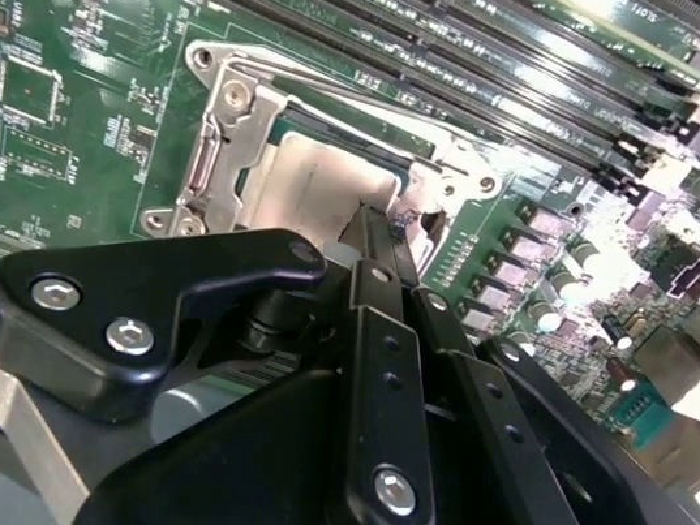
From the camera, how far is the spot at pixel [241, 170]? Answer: 156 millimeters.
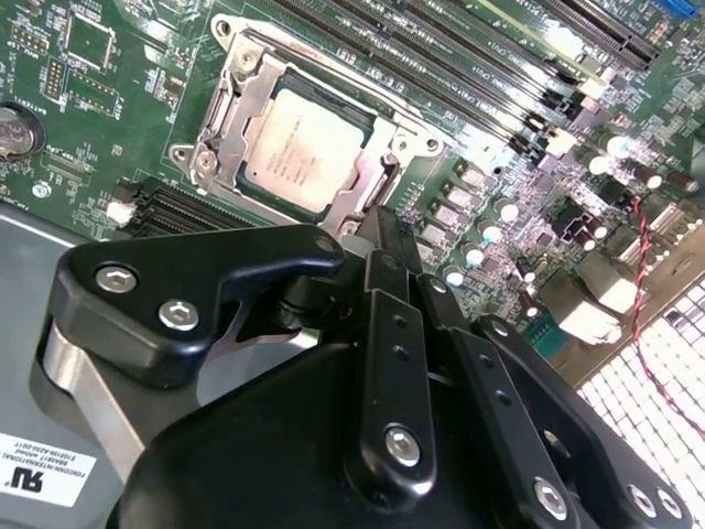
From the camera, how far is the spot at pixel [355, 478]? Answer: 62 millimeters.
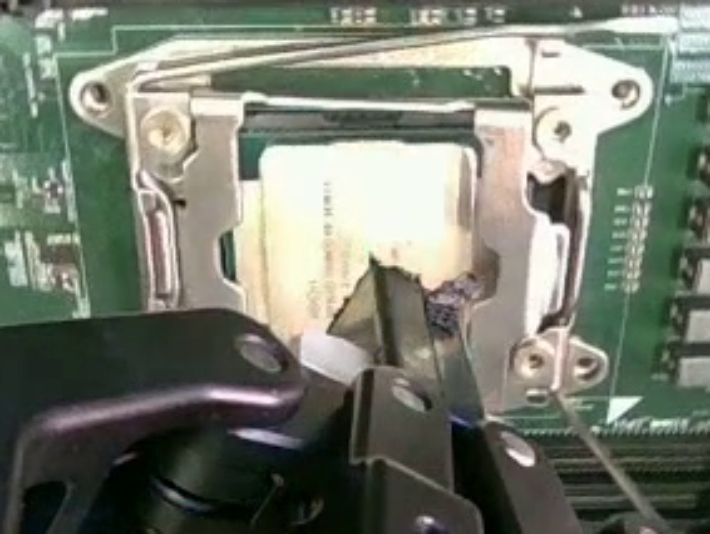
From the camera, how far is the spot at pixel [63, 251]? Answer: 192 millimeters.
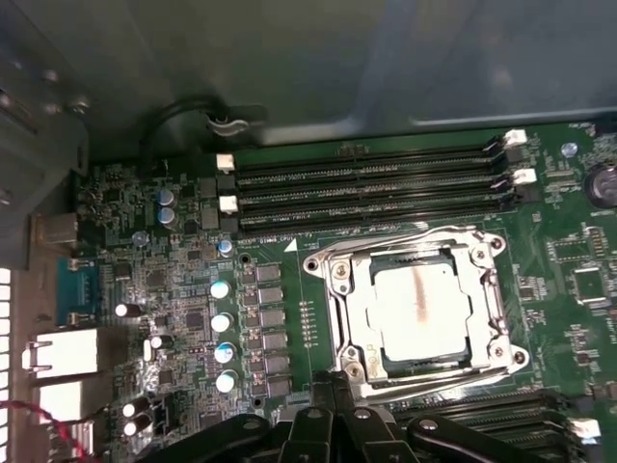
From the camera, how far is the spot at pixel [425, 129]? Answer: 201 millimeters.
